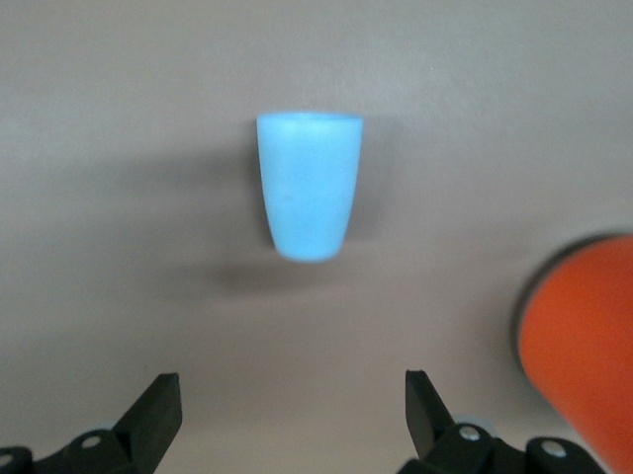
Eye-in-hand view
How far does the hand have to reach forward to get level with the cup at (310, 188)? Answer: Still 0.102 m.
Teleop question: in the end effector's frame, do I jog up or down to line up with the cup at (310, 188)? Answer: Shift up.
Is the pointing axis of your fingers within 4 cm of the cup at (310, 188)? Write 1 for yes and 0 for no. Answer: 0
